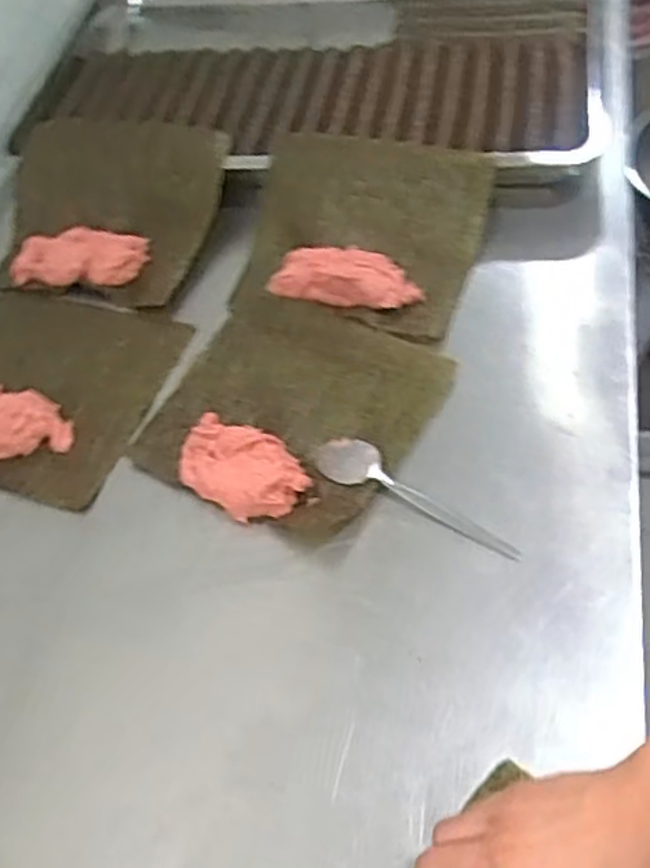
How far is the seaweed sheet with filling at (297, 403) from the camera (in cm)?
62.9
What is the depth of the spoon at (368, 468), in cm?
58.0
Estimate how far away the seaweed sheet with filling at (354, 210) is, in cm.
71.1
